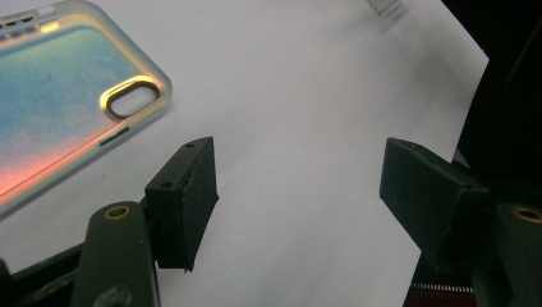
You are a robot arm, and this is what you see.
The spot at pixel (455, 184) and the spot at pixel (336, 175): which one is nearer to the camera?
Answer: spot at pixel (455, 184)
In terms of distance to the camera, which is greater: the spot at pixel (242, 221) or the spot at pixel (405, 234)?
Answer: spot at pixel (405, 234)
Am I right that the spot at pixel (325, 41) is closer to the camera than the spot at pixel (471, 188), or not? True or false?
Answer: False
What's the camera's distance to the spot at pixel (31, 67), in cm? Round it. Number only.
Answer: 13
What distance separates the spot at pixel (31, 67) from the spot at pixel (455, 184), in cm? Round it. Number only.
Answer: 18
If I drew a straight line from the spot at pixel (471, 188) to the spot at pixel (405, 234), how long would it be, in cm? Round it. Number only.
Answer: 17
